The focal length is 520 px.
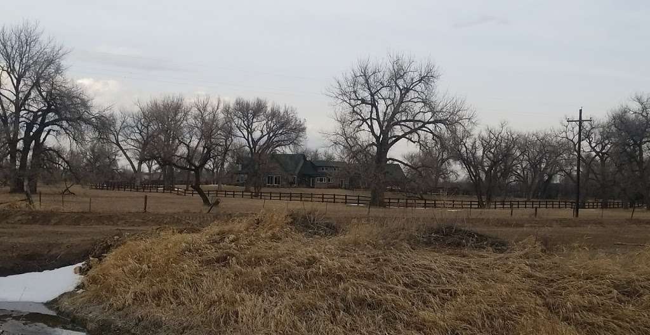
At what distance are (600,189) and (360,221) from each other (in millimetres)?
65320

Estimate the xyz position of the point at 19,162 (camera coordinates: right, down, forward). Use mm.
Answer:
(-26038, -406, 43875)

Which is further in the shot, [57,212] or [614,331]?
[57,212]

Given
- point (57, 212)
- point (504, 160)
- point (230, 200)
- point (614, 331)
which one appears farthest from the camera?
point (504, 160)

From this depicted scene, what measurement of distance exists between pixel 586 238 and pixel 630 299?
9.46 m

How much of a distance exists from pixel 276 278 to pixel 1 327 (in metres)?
4.58

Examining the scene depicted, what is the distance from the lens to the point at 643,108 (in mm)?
54562

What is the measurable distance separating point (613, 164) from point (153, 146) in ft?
190

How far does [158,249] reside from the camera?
429 inches

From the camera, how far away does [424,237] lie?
1174cm

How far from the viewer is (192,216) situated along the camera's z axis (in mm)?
22125

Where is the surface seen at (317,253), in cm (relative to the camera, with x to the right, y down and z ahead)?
(-15, 165, 988)

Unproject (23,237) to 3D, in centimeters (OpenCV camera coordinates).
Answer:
(-886, 206, 1516)

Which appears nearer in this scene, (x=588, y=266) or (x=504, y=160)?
(x=588, y=266)

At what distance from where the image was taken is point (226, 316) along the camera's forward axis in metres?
8.41

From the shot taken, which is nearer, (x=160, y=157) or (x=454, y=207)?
(x=160, y=157)

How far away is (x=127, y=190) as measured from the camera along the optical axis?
219 feet

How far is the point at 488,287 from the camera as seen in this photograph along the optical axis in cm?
847

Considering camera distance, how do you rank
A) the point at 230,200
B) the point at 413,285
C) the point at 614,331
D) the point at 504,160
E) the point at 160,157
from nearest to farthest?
the point at 614,331 < the point at 413,285 < the point at 160,157 < the point at 230,200 < the point at 504,160

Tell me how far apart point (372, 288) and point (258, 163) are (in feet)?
209

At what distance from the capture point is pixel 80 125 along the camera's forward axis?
43.1 m

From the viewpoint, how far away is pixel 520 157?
74562mm

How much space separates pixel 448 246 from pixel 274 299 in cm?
463
